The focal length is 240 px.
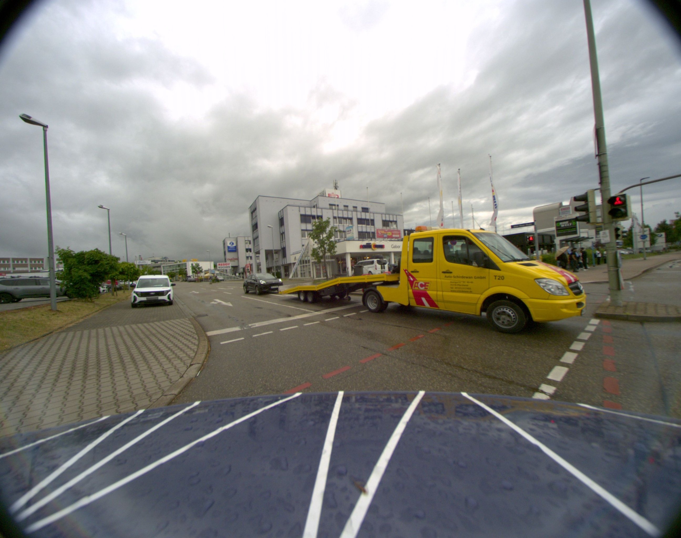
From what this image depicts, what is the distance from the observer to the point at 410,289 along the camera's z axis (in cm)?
638

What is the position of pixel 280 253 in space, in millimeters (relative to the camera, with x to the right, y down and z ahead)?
(-12871, -3884, 50503)

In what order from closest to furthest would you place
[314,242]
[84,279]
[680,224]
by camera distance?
[84,279], [314,242], [680,224]

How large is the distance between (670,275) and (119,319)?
91.1ft

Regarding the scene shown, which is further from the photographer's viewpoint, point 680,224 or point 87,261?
point 680,224

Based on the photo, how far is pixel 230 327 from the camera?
736cm

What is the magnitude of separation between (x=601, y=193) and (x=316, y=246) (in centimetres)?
2622

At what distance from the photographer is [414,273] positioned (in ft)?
20.2

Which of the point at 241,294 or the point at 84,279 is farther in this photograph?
the point at 241,294

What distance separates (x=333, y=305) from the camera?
10266 millimetres

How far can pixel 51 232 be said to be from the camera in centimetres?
938

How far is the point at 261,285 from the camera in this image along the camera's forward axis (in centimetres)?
1618

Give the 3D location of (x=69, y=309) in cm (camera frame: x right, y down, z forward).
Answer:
(-1260, 175, 1107)

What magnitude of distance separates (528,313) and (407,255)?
288 cm

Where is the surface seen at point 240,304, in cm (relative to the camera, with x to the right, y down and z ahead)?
(-542, 178, 1279)

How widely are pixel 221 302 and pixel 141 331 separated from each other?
7.08 m

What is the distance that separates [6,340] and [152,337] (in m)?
3.25

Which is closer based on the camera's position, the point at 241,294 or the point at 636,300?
the point at 636,300

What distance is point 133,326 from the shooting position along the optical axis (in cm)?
822

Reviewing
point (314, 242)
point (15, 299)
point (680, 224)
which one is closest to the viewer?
point (15, 299)

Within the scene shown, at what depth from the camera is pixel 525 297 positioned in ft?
14.4

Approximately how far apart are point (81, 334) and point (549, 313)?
12.1 m

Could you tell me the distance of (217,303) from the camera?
14313 mm
